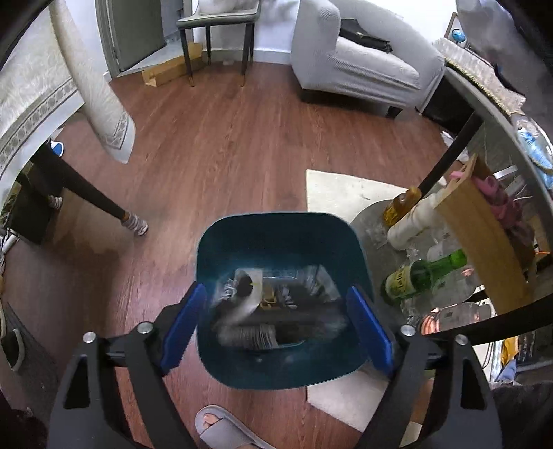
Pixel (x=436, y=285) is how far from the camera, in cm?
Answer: 29.1 centimetres
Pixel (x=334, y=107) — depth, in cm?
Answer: 93.7 centimetres
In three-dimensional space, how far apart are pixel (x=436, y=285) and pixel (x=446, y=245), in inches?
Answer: 2.9 inches
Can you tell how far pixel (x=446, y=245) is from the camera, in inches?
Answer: 11.2 inches
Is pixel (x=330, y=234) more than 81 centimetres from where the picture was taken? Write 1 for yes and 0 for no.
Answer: 0
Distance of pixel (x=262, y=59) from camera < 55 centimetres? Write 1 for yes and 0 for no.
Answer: 0
